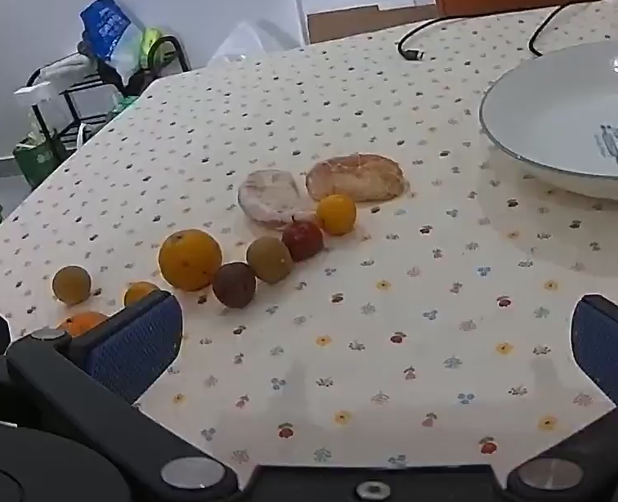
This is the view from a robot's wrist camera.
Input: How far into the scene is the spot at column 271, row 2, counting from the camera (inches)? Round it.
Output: around 75 inches
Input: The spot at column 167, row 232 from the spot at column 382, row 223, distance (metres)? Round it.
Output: around 0.17 metres
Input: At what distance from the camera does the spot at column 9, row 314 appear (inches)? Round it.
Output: around 16 inches
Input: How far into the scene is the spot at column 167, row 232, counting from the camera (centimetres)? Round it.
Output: around 45 centimetres
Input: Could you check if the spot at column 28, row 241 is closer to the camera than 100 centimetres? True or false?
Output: true
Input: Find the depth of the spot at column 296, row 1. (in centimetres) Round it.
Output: around 189 centimetres
